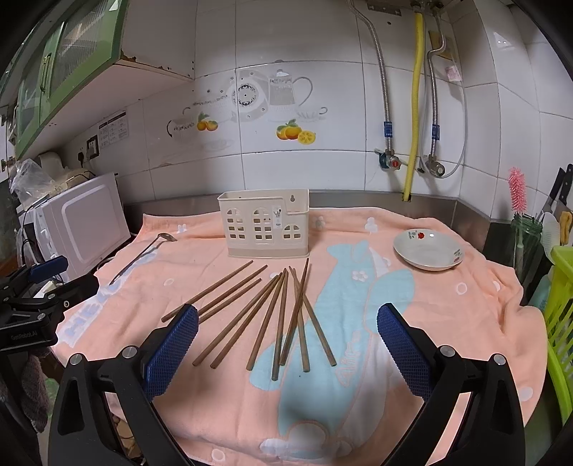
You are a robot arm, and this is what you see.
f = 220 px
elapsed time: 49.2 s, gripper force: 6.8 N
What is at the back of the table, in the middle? A white plastic basket
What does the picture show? A robot's gripper is over a kitchen table covered with a peach and blue cloth, with a bunch of thin brown sticks, a white basket and a plate on it, in front of a white tiled wall.
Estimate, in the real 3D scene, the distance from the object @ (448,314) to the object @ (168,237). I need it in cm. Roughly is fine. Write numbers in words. seventy centimetres
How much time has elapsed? The elapsed time is 49.2 s.
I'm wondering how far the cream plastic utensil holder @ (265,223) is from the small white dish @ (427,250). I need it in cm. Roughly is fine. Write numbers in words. forty centimetres
